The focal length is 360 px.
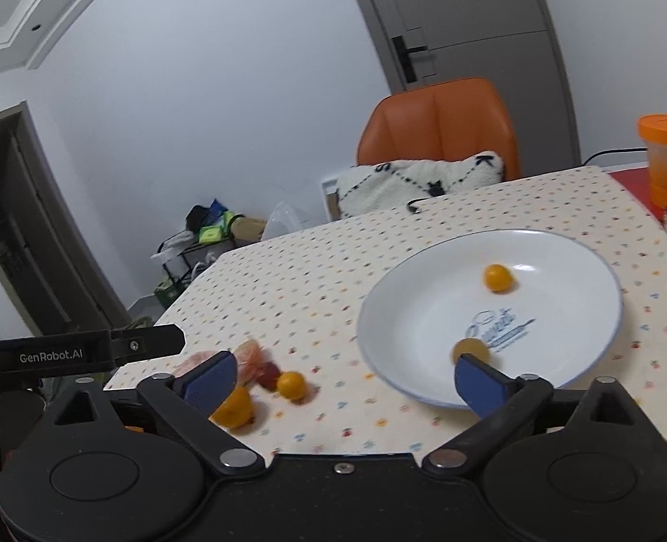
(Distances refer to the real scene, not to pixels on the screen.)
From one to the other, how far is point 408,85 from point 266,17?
804 millimetres

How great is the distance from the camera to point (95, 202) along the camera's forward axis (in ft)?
7.509

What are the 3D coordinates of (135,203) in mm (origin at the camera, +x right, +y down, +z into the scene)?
(-1399, -470, 2209)

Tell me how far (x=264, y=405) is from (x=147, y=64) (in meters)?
2.205

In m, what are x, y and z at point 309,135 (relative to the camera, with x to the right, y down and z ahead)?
(-0.125, -0.701, 1.750)

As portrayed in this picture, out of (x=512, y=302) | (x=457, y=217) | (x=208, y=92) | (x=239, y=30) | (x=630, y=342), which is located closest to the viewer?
(x=630, y=342)

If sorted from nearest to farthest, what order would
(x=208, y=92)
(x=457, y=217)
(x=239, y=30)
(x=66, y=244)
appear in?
(x=457, y=217) → (x=239, y=30) → (x=208, y=92) → (x=66, y=244)

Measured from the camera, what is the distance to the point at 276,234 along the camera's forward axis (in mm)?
1791

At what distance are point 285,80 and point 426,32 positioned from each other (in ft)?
2.421

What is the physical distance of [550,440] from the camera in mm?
54

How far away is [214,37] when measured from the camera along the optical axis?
1539 mm

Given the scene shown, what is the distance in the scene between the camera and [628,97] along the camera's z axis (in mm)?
799

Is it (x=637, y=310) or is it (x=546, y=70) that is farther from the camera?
(x=546, y=70)

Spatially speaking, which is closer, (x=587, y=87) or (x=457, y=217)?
(x=457, y=217)

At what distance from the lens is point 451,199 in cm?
52.9

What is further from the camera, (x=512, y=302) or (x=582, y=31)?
(x=582, y=31)

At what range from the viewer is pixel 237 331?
41.5cm

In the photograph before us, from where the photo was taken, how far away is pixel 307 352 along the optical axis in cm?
33.6

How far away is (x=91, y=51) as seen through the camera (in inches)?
64.80

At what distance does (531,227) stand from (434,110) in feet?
2.204

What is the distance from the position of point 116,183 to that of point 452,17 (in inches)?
92.12

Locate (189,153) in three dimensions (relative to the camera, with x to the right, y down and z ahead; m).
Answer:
(-0.866, -0.699, 1.934)

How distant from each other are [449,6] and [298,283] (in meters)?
1.564
